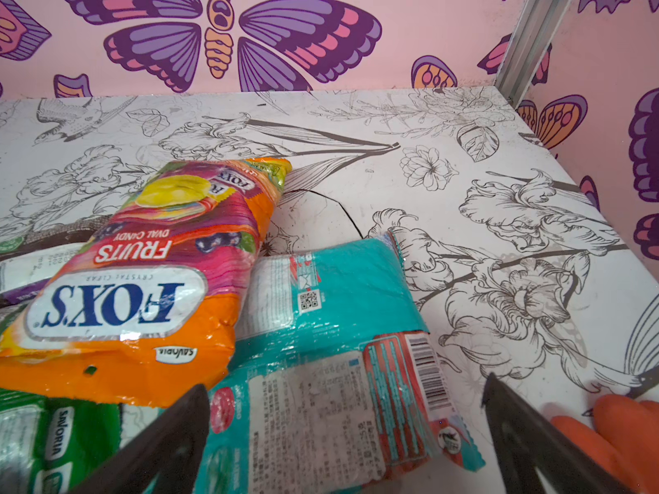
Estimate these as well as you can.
How far back from the lens is the teal packet at (334, 299)?
A. 0.318 m
B. 0.035 m
C. 0.073 m
D. 0.153 m
D. 0.153 m
I'd like the distance from the camera to the point at (202, 311).
A. 0.291 m
B. 0.134 m
B. 0.134 m
which one is more distant the point at (361, 321) or the point at (592, 290)
A. the point at (361, 321)
B. the point at (592, 290)
B. the point at (592, 290)
Can you tell how far the point at (521, 361) is from the camera?
A. 0.392 m
B. 0.166 m
C. 0.255 m
D. 0.603 m
B. 0.166 m
